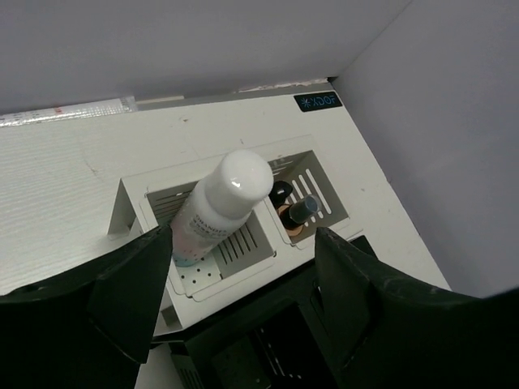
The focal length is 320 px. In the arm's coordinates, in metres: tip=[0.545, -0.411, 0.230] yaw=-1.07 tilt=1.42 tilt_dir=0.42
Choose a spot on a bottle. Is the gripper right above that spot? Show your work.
Bottle: at (220, 203)
Spot straight below the gripper: (150, 305)
Offset right in the image ≈ 0.003 m
Offset up in the image ≈ 0.034 m
Image right, in the arm's axes = (cos(yaw), sin(yaw)) = (cos(-1.07), sin(-1.07)) = (0.480, -0.877)
Image up, in the arm's axes = (-sin(yaw), cos(yaw)) = (0.877, 0.480)
Move = offset right · image right + offset up · image up = 0.003 · (0.480, -0.877) + 0.034 · (0.877, 0.480) = (0.031, 0.014) m
Goal = tip + move = (0.545, -0.411) + (0.031, 0.014) = (0.576, -0.397) m
Length of the move = √(0.031² + 0.014²) = 0.034 m
Lined up (within 0.02 m)? 0.034 ≥ 0.02, so no
